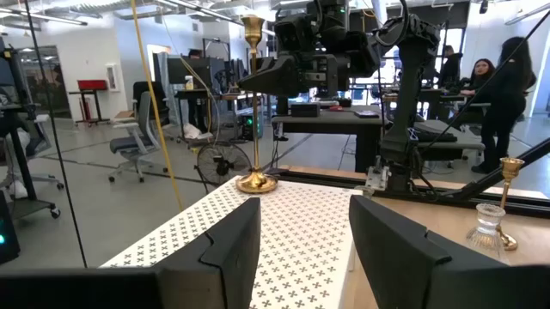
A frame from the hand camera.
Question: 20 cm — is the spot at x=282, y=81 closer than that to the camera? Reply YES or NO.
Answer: NO

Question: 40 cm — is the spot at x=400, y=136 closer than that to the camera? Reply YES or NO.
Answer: NO

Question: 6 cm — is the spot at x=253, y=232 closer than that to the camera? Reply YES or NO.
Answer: NO

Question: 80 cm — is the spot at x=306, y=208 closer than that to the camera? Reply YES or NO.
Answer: YES

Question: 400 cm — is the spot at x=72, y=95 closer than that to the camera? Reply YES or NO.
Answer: NO

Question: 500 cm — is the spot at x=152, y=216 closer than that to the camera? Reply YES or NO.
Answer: YES

